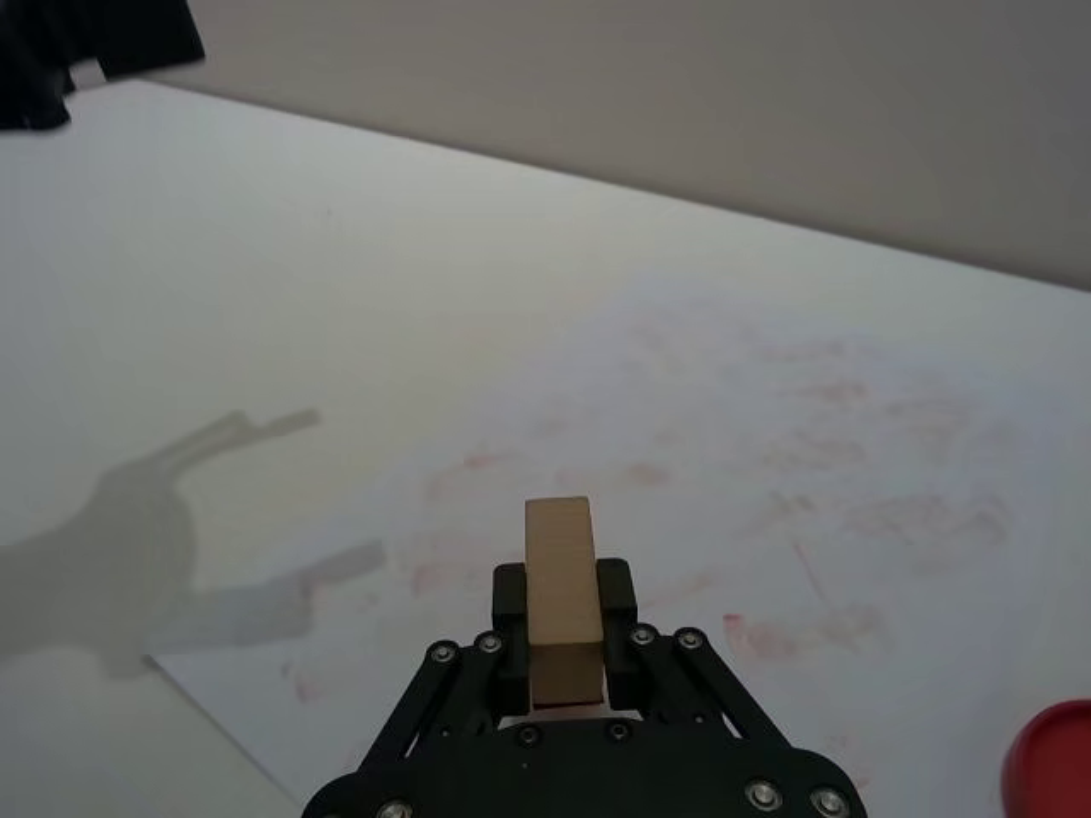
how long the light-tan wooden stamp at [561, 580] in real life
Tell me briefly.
Measured along its longest side, the light-tan wooden stamp at [561, 580] is about 53 mm.
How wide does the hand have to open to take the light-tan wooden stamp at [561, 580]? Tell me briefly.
The physical width of the light-tan wooden stamp at [561, 580] comes out to 17 mm.
